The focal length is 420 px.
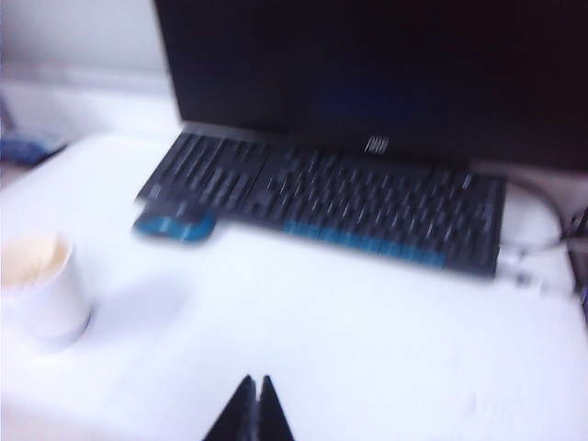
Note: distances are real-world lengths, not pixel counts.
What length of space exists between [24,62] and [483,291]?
812 mm

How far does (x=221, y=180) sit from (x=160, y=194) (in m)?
0.082

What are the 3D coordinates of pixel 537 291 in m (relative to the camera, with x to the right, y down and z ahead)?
(0.236, 0.072, 0.416)

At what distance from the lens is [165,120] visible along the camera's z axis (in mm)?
687

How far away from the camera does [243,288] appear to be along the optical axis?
1.409ft

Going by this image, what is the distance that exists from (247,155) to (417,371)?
342 mm

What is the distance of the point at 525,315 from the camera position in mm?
393

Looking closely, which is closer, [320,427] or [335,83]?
[320,427]

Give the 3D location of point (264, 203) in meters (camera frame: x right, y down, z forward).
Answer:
(-0.043, -0.019, 0.506)

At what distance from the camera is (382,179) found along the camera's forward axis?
50.3cm

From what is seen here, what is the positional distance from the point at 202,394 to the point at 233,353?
43 millimetres

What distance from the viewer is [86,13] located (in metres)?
0.641

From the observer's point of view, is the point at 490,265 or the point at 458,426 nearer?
the point at 458,426

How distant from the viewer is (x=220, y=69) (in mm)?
498

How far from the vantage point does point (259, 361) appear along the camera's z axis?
361mm

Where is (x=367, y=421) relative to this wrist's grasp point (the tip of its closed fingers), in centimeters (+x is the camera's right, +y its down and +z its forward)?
(6.0, 11.6, 22.2)

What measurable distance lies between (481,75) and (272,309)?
0.301 meters

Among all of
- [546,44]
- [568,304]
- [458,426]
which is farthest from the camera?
[568,304]

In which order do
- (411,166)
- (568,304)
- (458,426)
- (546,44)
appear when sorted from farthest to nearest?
(411,166), (568,304), (546,44), (458,426)

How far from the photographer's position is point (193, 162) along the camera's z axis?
56.8 centimetres

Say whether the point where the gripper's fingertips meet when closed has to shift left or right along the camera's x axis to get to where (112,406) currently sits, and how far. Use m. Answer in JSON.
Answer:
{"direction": "left", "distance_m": 0.139}

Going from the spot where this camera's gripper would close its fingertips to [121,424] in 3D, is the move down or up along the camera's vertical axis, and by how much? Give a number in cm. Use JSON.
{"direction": "down", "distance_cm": 12.0}

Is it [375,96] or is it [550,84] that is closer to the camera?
[550,84]

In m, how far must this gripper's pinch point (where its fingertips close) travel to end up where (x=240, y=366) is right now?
0.280

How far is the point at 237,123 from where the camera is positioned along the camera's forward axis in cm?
54.7

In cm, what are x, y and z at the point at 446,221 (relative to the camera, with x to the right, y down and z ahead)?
(16.1, 0.3, 45.6)

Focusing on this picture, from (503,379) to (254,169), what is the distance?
1.180ft
